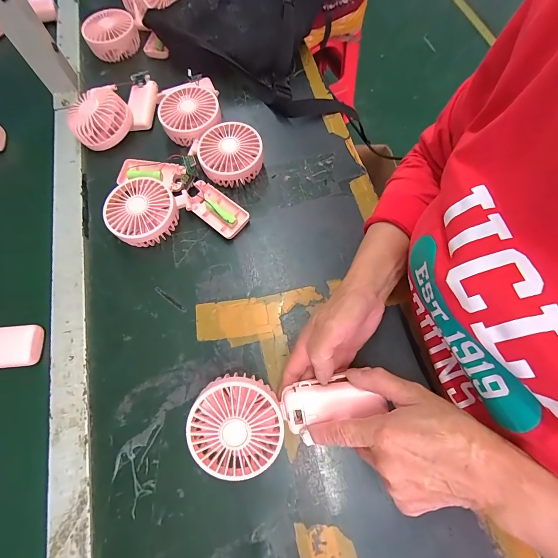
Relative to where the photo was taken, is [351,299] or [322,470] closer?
[351,299]

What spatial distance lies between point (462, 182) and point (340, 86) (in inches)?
45.79

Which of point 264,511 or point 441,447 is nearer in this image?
point 441,447

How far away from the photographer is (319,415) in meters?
0.287

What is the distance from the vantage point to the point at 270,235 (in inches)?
15.73

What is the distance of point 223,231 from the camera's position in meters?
0.395

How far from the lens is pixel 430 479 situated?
0.756 ft

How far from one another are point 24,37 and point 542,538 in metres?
0.730

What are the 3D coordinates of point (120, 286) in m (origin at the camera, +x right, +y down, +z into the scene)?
(-0.203, 0.008, 0.380)

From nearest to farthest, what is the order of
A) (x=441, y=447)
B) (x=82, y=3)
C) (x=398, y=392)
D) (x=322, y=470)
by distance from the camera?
1. (x=441, y=447)
2. (x=398, y=392)
3. (x=322, y=470)
4. (x=82, y=3)

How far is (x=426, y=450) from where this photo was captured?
0.755 feet

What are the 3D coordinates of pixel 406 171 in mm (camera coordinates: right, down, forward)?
(149, -129, 354)

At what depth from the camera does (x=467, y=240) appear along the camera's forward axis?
22.0 centimetres

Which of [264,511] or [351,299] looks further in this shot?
[264,511]

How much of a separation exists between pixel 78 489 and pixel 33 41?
0.559 m

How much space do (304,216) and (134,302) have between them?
0.808ft

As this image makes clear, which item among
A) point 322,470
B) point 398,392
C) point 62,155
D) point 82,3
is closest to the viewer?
point 398,392

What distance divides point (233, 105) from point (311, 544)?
22.38 inches

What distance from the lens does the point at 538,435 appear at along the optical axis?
0.701 ft

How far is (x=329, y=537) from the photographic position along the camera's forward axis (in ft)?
1.000

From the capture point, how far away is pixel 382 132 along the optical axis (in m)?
1.351

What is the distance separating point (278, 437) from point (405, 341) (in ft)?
0.581

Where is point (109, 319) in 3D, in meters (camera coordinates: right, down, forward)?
(-0.206, 0.047, 0.364)
